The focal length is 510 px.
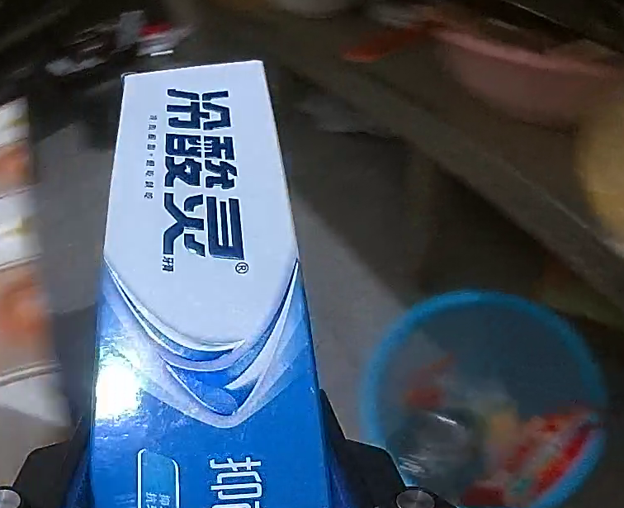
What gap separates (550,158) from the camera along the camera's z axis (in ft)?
1.51

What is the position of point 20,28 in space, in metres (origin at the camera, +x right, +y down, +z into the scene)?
(-0.814, -0.681, 1.198)

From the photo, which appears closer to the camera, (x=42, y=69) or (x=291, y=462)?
(x=291, y=462)

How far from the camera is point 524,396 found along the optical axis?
468mm

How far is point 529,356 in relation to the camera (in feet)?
1.66

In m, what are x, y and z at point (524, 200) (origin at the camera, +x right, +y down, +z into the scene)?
(0.207, -0.053, 0.460)

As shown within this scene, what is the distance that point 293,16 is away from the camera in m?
0.78

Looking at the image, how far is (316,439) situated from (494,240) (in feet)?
2.77

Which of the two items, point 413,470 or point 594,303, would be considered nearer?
point 413,470

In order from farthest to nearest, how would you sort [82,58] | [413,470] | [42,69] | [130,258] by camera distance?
1. [42,69]
2. [82,58]
3. [413,470]
4. [130,258]

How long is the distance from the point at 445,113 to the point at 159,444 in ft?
1.69

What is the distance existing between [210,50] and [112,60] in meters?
0.29

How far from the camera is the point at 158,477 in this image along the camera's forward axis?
0.08 meters

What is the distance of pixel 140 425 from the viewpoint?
8.7 cm

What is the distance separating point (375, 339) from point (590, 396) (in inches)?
14.94

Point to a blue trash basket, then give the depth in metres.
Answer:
[482,400], 0.472 metres

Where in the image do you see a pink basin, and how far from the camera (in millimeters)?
[522,68], 431 millimeters

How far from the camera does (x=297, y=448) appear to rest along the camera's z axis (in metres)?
0.09

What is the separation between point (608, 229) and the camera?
389 mm
